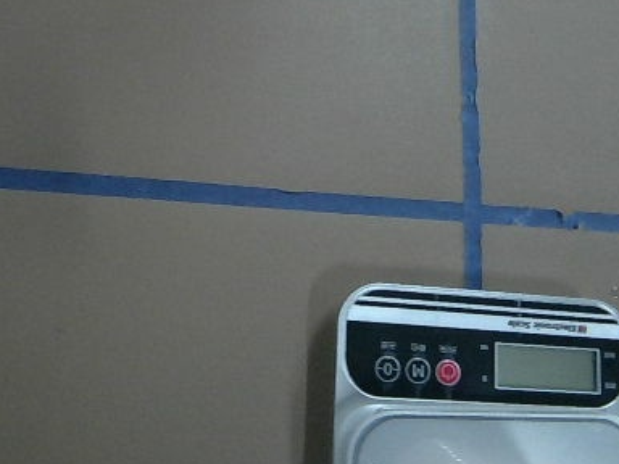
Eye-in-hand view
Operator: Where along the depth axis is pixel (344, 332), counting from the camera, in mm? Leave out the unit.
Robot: 350
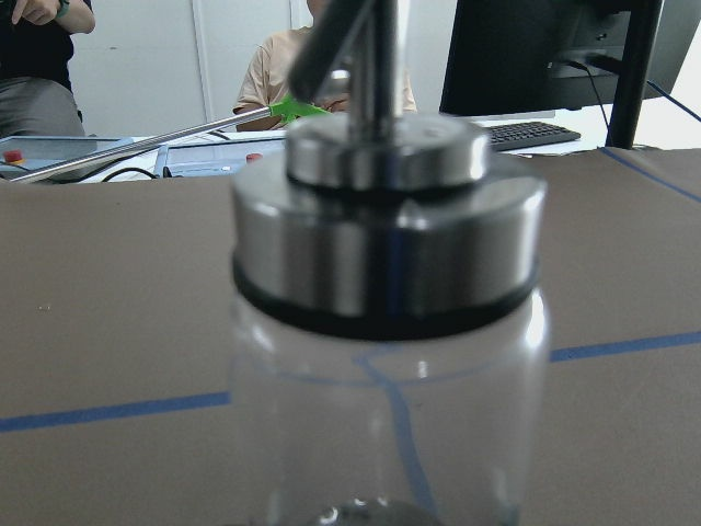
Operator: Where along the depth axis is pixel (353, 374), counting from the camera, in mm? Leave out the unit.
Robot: 240
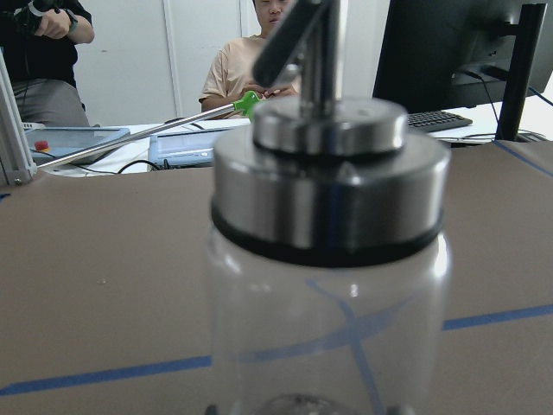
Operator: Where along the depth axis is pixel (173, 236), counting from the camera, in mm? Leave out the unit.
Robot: 459
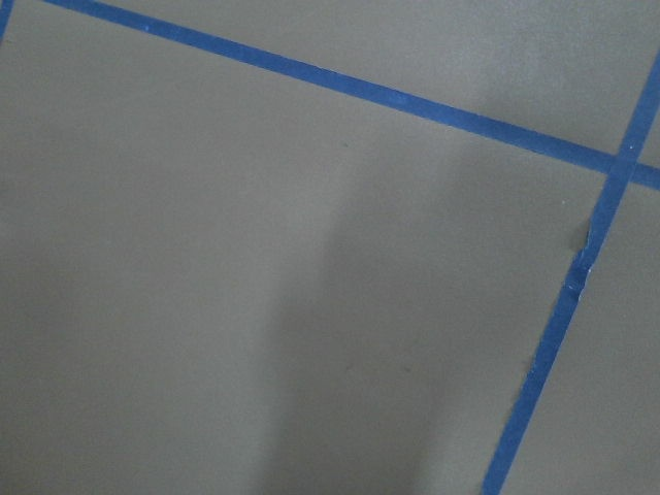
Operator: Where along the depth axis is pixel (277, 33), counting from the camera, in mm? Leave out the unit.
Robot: 283
